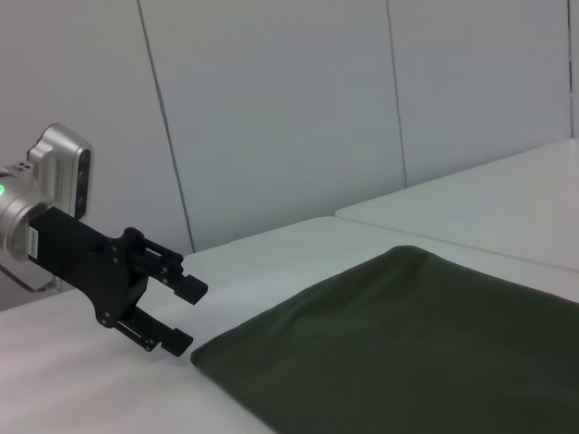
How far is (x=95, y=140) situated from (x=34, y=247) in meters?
0.33

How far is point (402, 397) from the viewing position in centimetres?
35.8

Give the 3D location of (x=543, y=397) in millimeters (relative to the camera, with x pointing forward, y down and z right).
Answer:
(337, 109, 153)

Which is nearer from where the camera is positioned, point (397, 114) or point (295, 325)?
point (295, 325)

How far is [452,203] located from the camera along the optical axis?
0.81 meters

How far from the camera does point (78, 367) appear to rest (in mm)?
486

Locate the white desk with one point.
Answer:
(105, 395)

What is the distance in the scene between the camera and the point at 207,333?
1.674 ft

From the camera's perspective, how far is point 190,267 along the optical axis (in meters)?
0.71

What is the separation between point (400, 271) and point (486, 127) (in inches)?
22.67

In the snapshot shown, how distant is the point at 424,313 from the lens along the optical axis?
0.46 m

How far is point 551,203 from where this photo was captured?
0.73m

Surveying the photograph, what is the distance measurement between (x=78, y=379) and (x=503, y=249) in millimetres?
432

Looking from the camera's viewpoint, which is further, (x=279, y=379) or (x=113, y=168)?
(x=113, y=168)

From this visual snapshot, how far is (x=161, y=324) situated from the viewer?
0.47m

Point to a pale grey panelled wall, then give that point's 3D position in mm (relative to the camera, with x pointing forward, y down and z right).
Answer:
[289,108], at (842, -163, 0)

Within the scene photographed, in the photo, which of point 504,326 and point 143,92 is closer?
point 504,326

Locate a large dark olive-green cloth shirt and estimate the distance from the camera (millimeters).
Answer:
(409,352), 409 millimeters

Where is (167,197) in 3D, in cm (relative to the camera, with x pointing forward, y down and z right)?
(78.8, -2.8, -17.1)

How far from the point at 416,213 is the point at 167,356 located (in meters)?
0.44
